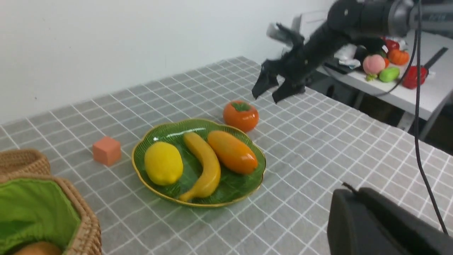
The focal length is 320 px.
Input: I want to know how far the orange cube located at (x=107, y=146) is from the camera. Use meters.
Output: 0.582 meters.
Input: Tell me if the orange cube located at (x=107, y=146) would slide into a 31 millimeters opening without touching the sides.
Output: No.
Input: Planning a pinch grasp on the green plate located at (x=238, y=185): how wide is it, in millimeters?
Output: 244 millimeters.
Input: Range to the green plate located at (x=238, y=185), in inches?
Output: 23.3 inches.
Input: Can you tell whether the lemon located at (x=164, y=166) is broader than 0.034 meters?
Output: Yes.
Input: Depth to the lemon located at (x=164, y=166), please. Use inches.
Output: 21.4 inches.
